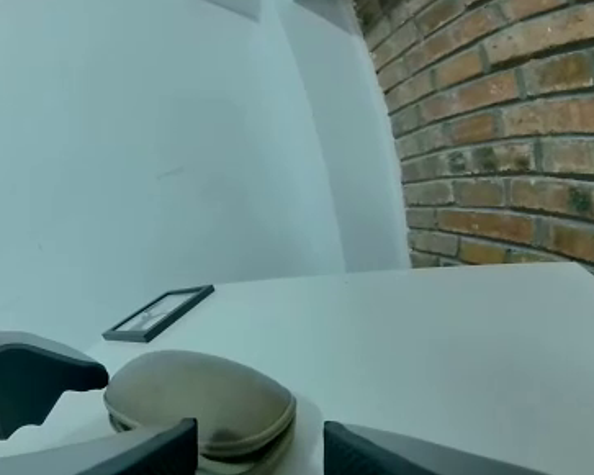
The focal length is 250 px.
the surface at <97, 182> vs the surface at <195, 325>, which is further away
surface at <97, 182>

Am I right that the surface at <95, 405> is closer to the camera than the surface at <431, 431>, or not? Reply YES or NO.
NO

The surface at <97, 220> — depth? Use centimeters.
58.2

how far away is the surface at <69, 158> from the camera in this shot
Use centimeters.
54.5

